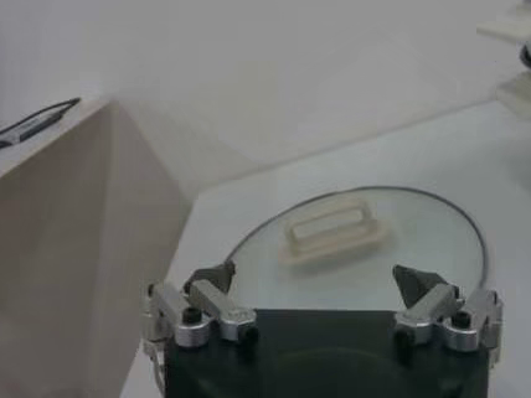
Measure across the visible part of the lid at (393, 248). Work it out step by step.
Actual span ~ 27.6 cm
Edges: (236, 248), (484, 248)
Span in pixels = 484 - 236 = 248 px
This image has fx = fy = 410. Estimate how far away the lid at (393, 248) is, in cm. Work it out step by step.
Distance from the camera = focal length * actual span / span in pixels = 410 * 27.6 / 248 = 45.6 cm
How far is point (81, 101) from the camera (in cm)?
57.8
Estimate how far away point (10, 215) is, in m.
0.711
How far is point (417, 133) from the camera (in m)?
0.619
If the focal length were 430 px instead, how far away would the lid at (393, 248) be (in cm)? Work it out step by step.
Distance from the camera = focal length * actual span / span in pixels = 430 * 27.6 / 248 = 47.9 cm
